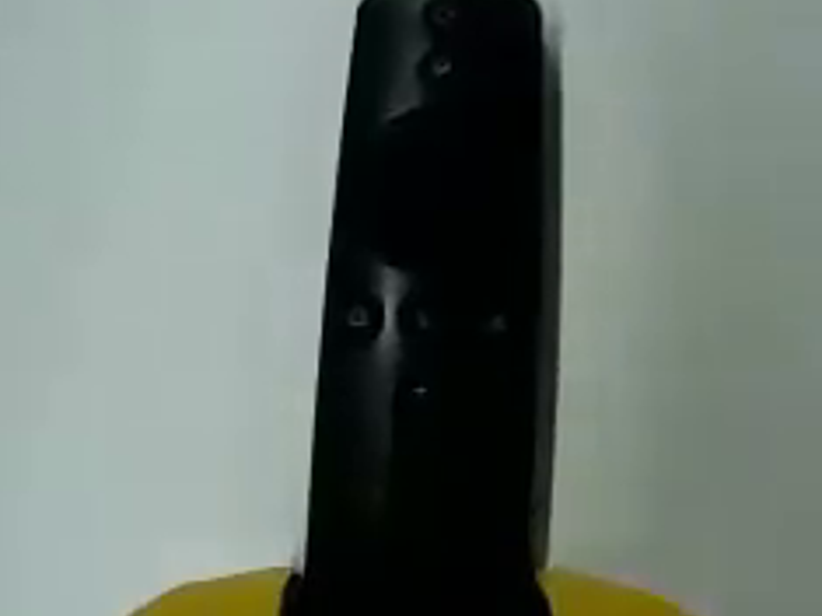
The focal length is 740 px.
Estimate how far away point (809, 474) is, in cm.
12.5
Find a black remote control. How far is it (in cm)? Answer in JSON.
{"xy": [411, 603], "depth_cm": 10.1}
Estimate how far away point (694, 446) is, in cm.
12.9
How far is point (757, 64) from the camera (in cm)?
15.2
